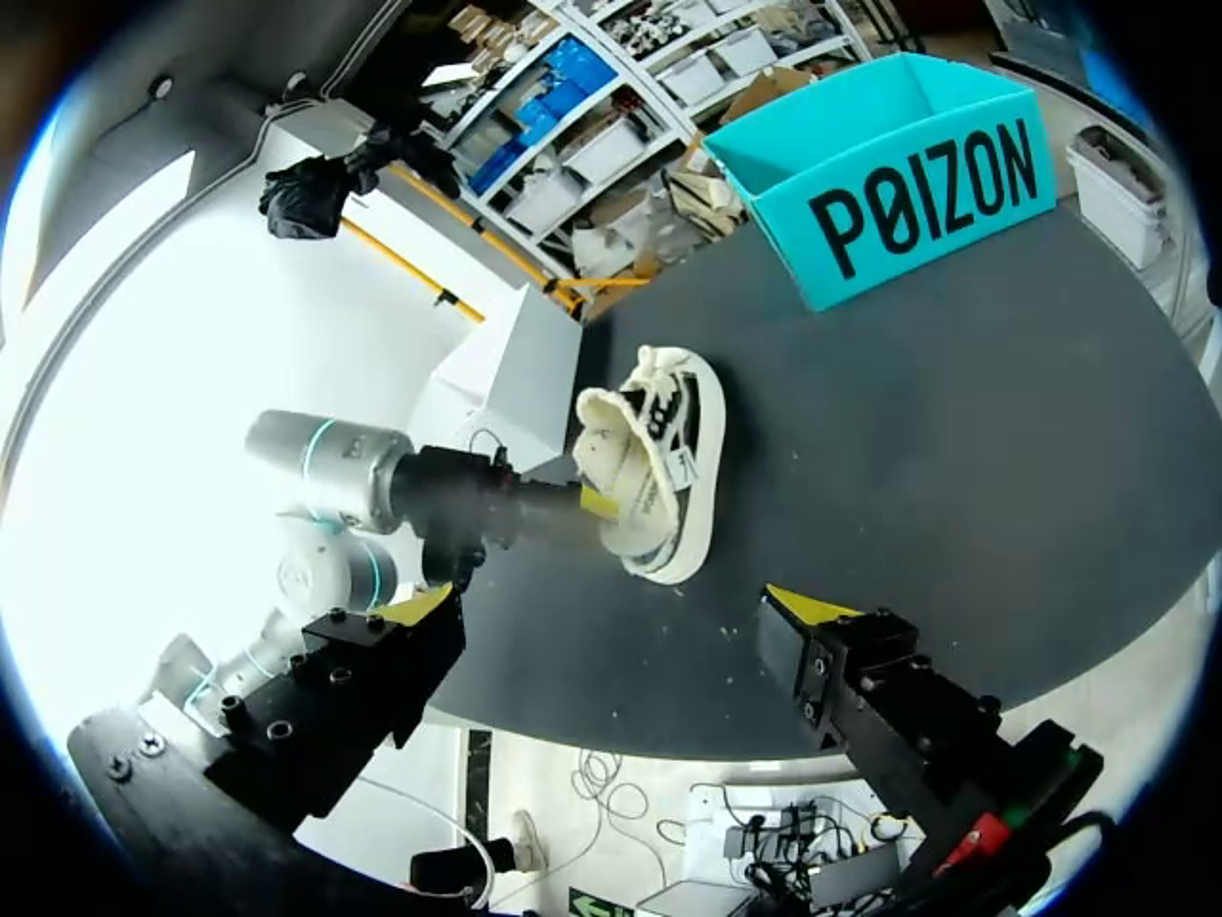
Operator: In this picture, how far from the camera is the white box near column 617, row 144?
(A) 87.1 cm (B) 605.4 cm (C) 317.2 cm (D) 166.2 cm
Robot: D
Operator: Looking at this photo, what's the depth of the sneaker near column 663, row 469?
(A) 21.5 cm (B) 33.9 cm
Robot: B
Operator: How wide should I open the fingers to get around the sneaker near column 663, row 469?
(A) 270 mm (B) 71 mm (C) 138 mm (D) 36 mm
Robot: C
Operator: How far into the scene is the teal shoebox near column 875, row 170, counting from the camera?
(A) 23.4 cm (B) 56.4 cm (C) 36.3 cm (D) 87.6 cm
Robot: A
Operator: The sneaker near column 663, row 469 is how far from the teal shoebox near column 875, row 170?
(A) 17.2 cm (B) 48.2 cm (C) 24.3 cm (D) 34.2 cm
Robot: D
